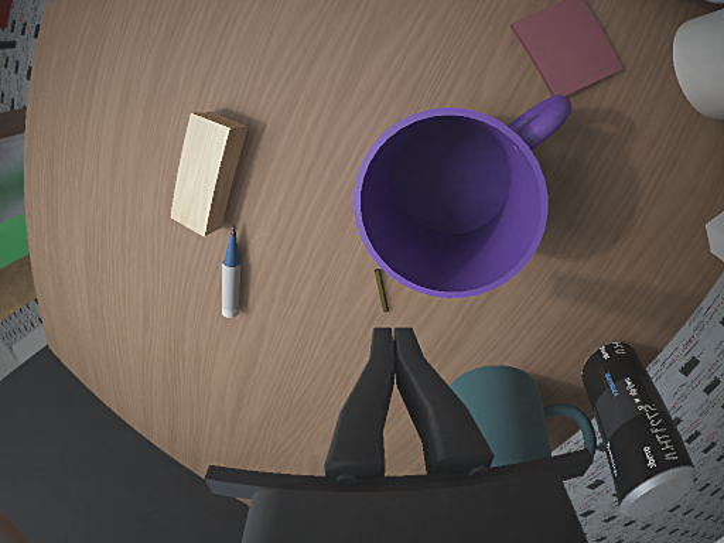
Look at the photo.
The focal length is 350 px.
sideways move to the marker: left by 0.121m
sideways move to the mug at (456, 197): right by 0.047m
sideways move to the tile at (566, 45): right by 0.110m
sideways move to the can: right by 0.154m
sideways move to the block at (207, 171): left by 0.126m
sideways move to the surface at (252, 324): left by 0.115m
nearer to end effector the surface at (603, 205) vs the driver bit: the driver bit
